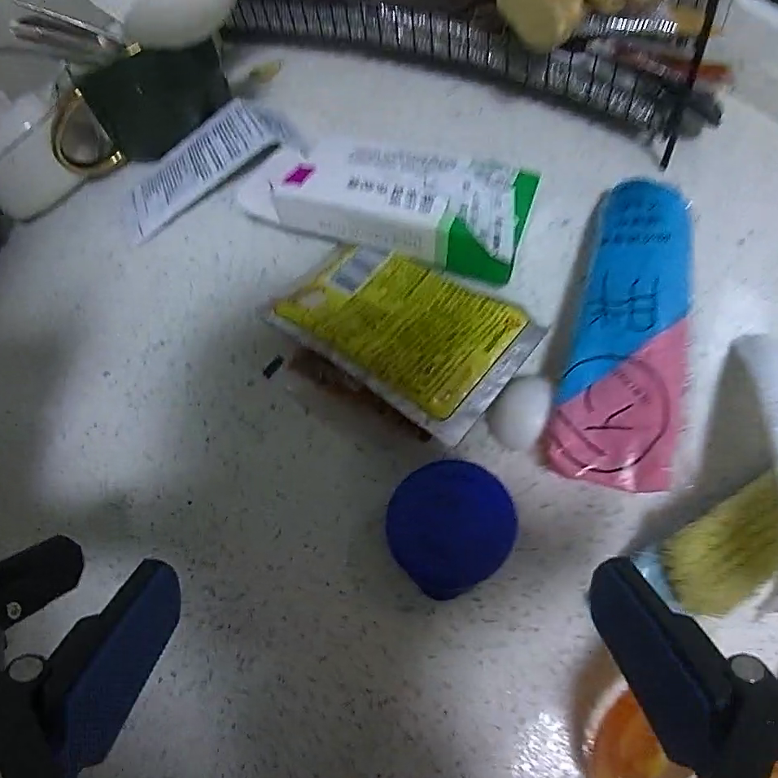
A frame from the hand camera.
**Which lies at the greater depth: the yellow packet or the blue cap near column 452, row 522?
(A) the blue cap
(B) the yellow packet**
B

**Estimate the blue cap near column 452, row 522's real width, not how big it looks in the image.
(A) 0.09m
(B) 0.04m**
B

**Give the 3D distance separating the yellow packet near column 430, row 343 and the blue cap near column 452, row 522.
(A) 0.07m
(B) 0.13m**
A

